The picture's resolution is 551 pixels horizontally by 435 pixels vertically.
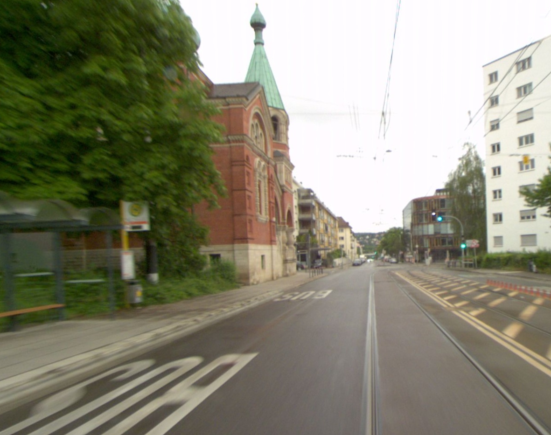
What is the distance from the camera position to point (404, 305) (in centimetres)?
1333

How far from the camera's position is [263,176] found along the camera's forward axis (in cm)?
3099

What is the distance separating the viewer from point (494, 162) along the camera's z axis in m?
47.1

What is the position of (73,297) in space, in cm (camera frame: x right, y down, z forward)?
(-544, 233, 1319)

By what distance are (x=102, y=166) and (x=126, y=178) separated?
1.09 m

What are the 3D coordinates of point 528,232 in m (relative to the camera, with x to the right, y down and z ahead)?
(28.08, 1.45, 42.43)

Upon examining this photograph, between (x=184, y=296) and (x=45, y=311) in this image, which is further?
(x=184, y=296)

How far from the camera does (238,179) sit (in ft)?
87.6

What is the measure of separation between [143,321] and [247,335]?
3776 millimetres

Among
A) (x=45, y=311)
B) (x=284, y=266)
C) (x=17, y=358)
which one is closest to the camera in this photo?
(x=17, y=358)

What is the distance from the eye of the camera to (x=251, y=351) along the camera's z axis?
8.06 m

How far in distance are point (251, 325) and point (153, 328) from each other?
7.73 feet

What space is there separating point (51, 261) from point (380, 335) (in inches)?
329

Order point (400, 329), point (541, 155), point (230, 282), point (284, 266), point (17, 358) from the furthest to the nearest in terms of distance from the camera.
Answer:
point (541, 155) > point (284, 266) > point (230, 282) > point (400, 329) > point (17, 358)

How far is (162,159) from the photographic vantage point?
14082 mm

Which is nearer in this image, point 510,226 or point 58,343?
point 58,343

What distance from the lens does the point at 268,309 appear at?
49.4 ft

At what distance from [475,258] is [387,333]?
41088 millimetres

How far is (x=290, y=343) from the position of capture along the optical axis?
27.5 ft

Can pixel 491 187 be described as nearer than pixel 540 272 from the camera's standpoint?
No

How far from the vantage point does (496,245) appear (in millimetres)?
46221

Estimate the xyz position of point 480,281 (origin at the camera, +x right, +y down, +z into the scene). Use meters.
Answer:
(11.93, 3.66, 22.51)

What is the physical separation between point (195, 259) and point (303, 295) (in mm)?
5345
